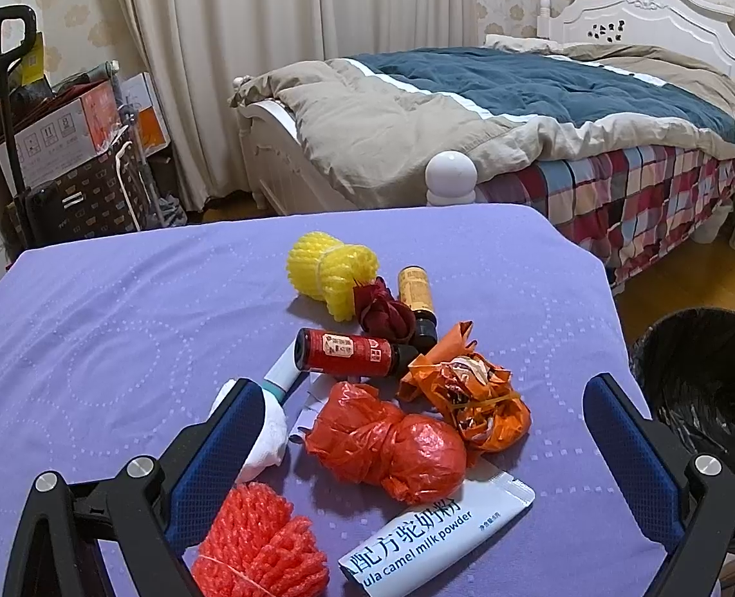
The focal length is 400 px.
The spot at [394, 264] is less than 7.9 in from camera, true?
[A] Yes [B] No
B
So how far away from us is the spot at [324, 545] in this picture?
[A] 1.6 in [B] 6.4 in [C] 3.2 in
B
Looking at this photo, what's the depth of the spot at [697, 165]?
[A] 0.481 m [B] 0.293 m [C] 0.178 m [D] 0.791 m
D
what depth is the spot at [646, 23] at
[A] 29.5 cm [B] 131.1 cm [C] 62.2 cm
B
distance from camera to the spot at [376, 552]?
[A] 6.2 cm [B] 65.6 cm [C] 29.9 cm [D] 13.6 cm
D
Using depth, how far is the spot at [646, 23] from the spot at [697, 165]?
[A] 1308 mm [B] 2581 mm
A
